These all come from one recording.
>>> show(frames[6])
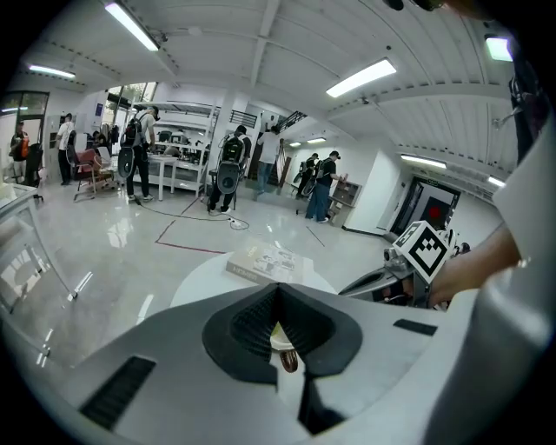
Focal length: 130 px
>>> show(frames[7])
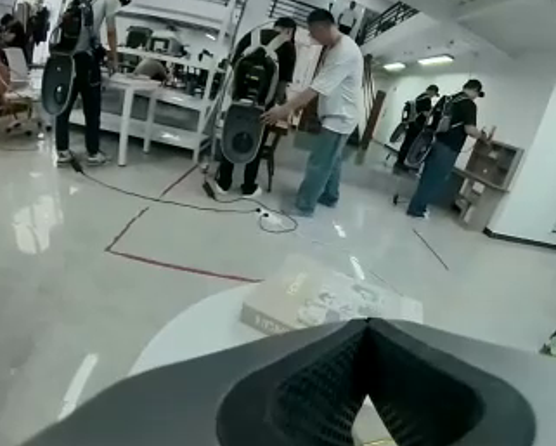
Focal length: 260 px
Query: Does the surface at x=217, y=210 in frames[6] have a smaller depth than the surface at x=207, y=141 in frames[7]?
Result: yes
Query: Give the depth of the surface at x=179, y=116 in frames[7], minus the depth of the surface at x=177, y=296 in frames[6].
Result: 3.59 metres
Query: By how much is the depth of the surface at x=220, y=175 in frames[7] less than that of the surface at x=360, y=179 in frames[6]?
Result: 0.84 metres
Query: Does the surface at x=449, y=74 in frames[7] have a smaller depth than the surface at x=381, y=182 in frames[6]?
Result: no
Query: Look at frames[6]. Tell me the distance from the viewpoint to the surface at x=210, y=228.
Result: 1.72 metres
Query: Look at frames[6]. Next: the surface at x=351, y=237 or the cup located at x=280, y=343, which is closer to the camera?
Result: the cup located at x=280, y=343
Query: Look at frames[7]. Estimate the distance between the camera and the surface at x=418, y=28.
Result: 3.15 metres
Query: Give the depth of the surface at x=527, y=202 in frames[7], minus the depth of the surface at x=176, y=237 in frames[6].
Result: 1.26 metres
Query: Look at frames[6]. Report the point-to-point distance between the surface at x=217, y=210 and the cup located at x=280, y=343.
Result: 2.37 metres
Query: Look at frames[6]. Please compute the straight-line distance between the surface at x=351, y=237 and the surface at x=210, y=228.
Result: 3.26 metres
